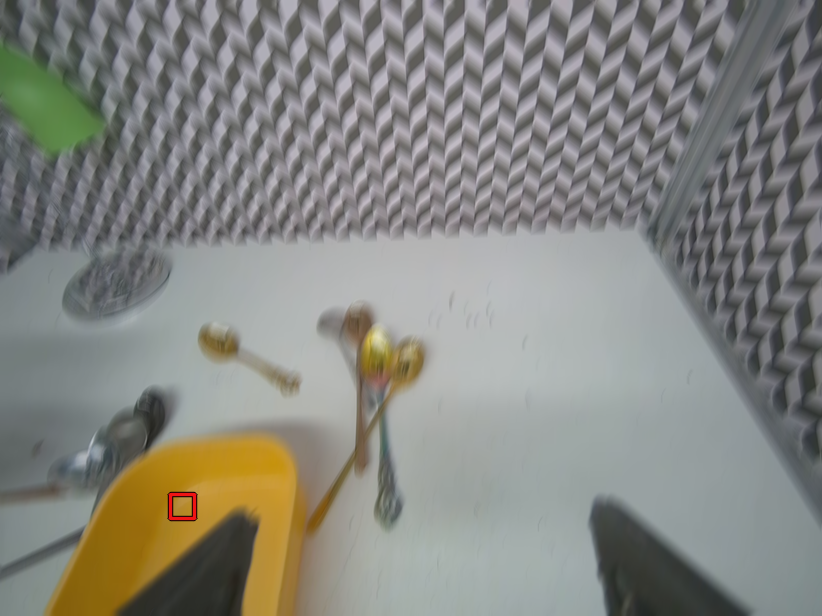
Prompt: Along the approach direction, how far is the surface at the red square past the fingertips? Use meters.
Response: It's 0.160 m.

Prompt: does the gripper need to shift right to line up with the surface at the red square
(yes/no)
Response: No

